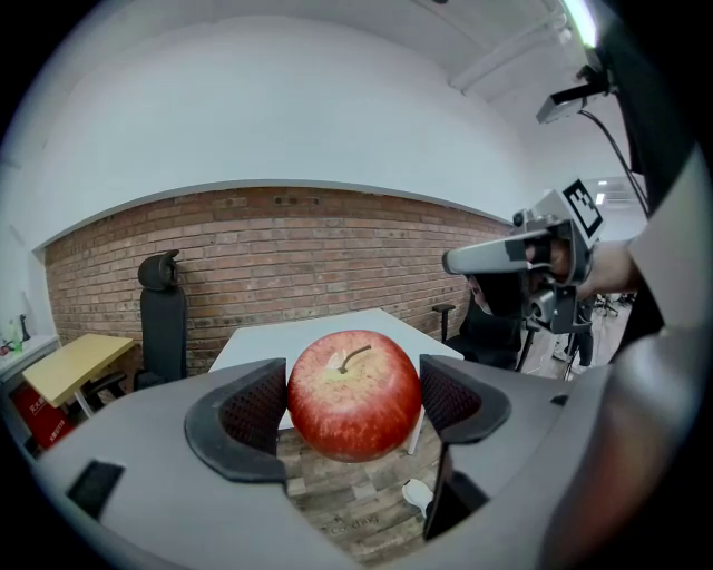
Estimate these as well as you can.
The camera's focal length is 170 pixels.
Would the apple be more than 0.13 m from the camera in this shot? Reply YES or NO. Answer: NO.
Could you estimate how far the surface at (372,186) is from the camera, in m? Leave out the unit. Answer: 0.774
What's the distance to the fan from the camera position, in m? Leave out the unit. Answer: No fan in view.
